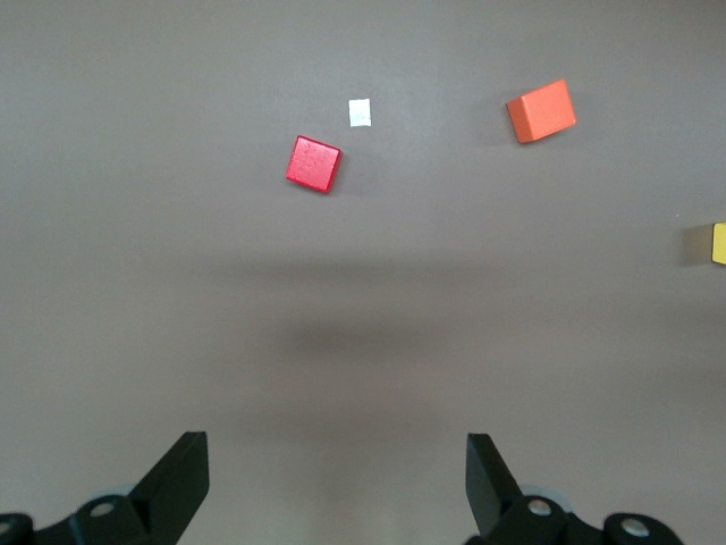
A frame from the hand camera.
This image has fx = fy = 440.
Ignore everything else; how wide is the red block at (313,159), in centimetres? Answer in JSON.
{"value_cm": 5.2}
